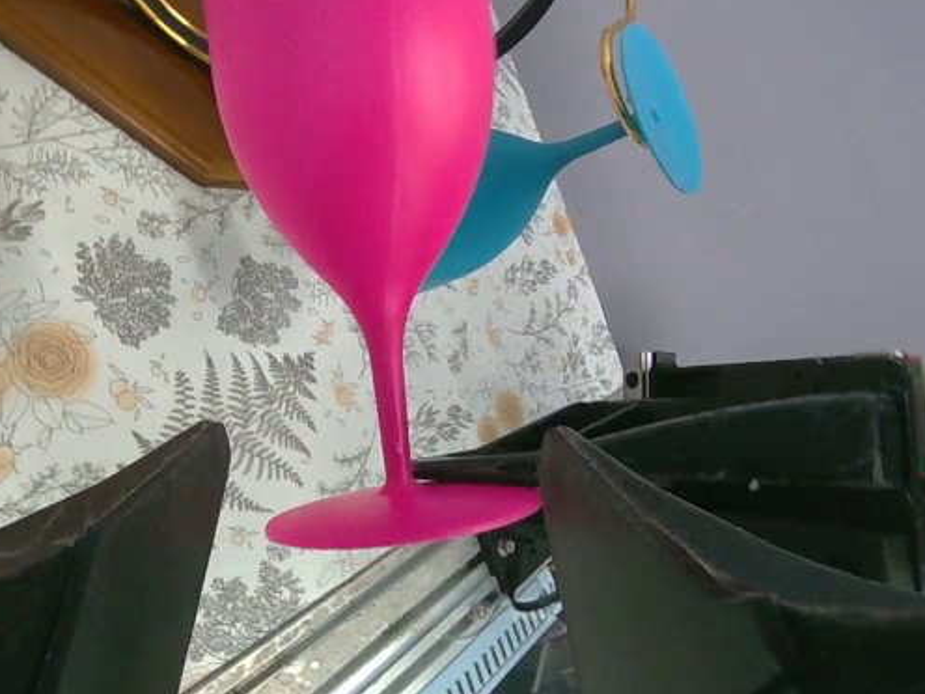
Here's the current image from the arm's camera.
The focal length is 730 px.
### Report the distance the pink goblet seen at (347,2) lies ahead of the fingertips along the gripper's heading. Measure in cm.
8.7

